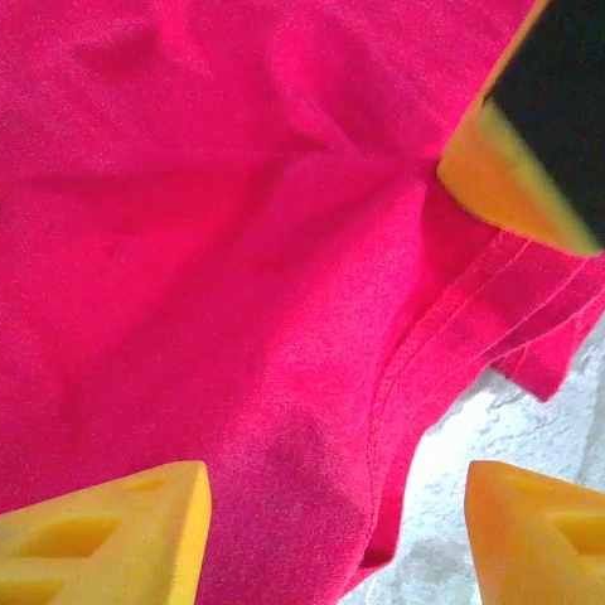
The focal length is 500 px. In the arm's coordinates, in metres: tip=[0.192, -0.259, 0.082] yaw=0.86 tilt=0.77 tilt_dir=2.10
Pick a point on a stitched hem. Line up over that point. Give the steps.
Stitched hem: pixel (406, 366)
Where the gripper would land: (297, 477)
Gap right in the image ≈ 0.033 m
Gap up in the image ≈ 0.030 m
Image right, in the arm's axes = (cos(yaw), sin(yaw)) = (cos(0.86), sin(0.86)) = (0.652, 0.758)
Image up, in the arm's axes = (-sin(yaw), cos(yaw)) = (-0.758, 0.652)
Move = gap right × image right + gap up × image up = 0.033 × (0.652, 0.758) + 0.030 × (-0.758, 0.652) = (-0.001, 0.045) m
New position = tip + move = (0.192, -0.259) + (-0.001, 0.045) = (0.191, -0.214) m
Length of the move = √((-0.001)² + 0.045²) = 0.045 m
Lined up already (within 0.02 m)? 0.045 ≥ 0.02, so no
